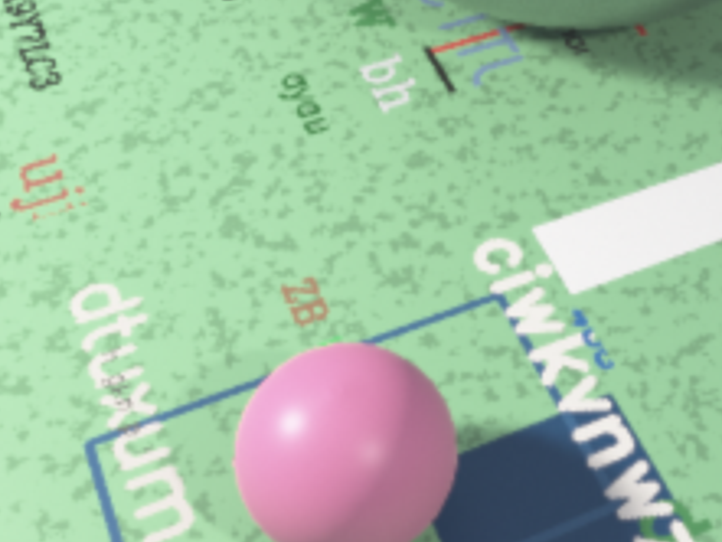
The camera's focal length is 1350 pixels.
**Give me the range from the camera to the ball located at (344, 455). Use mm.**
251mm.

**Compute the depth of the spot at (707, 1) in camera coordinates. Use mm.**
335mm.

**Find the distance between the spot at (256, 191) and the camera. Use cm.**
34.9cm.

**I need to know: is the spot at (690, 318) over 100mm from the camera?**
Yes.

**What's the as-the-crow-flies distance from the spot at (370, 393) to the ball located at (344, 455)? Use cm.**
1.2cm.

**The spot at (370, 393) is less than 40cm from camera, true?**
Yes.

